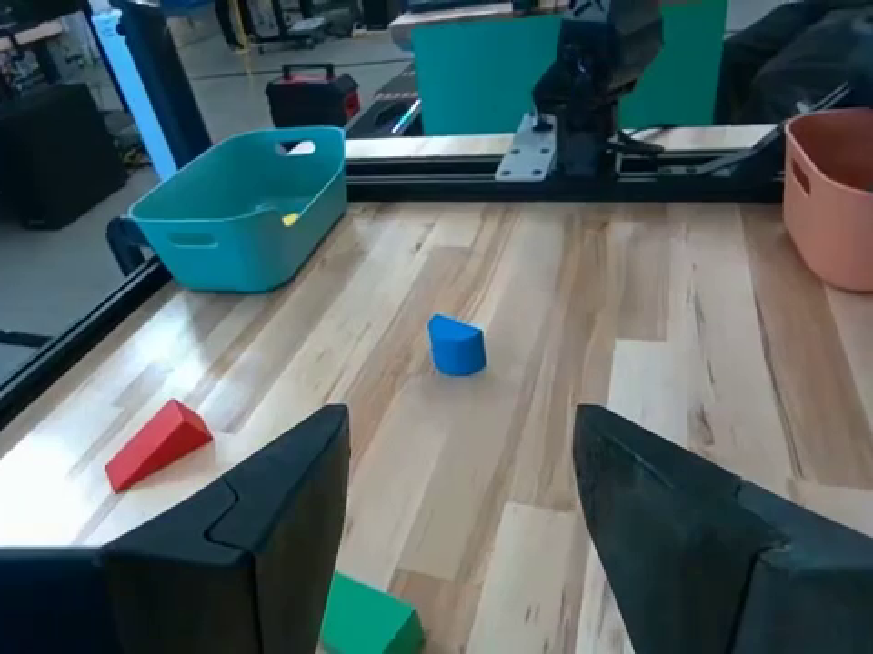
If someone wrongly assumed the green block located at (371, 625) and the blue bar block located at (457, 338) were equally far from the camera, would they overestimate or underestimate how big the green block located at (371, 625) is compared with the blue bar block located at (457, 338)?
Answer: Overestimate.
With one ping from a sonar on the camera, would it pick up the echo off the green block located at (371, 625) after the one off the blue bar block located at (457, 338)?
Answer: No.
